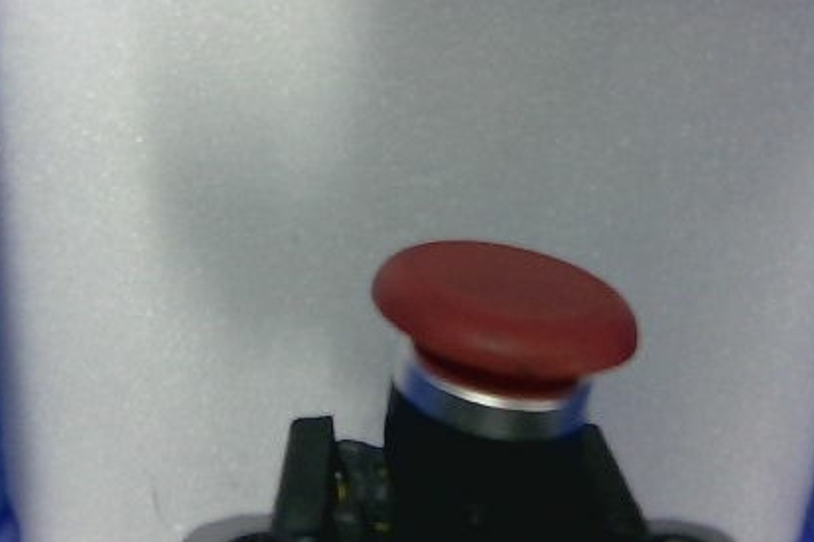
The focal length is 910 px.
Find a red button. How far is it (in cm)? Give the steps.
Location: (507, 320)
Opposite edges: (373, 293), (636, 346)
Size in pixels = sqrt((636 - 373)**2 + (346 - 293)**2) = 268 px
Real size ~ 4.0 cm
Distance from the camera = focal length * real size / size in pixels = 910 * 4.0 / 268 = 13.6 cm
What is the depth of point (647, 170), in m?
0.182
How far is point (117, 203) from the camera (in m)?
0.182
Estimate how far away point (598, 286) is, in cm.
14.6
